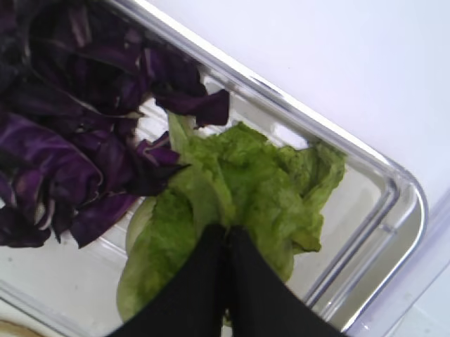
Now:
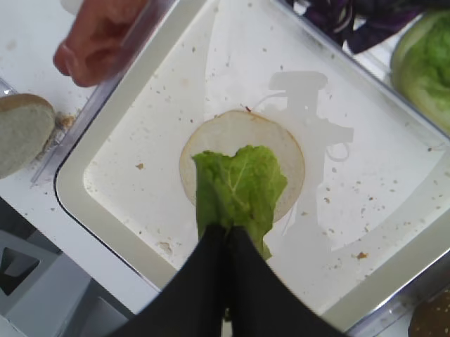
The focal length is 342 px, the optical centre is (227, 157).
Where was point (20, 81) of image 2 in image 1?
out of view
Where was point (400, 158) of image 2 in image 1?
out of view
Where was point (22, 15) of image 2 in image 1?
out of view
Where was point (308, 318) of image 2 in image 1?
on the gripper
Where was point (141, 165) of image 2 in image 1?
out of view
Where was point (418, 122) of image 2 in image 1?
hidden
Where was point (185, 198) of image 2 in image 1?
out of view
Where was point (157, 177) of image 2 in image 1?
out of view
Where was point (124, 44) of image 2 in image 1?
out of view
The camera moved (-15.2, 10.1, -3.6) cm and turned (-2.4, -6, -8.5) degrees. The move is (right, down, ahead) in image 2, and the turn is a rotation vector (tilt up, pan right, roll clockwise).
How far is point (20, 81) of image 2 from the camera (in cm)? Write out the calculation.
Match in image 1: out of view, so can't triangulate
Depth ≈ 29.7 cm
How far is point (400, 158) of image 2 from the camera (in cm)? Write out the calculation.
Match in image 1: out of view, so can't triangulate
Depth ≈ 24.9 cm
